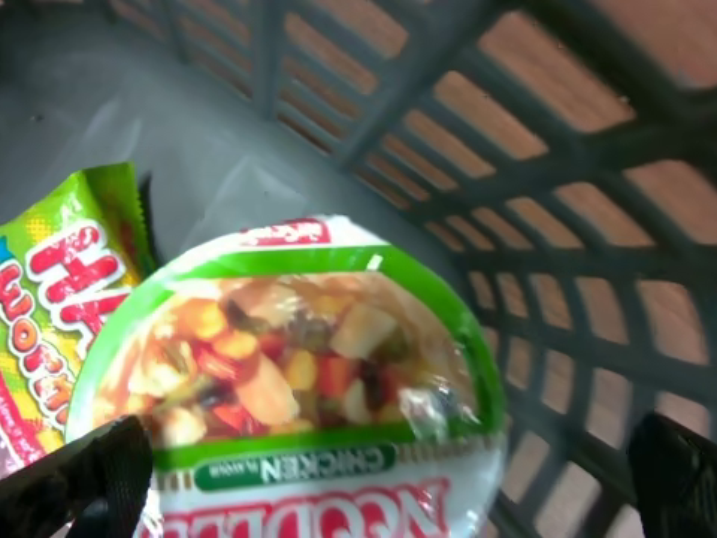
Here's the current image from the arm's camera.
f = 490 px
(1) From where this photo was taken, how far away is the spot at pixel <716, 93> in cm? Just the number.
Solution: 5.9
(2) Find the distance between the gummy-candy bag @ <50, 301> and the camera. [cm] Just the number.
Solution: 16.5
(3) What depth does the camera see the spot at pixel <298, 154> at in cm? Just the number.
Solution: 20.0
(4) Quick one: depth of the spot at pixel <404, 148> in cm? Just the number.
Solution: 13.8
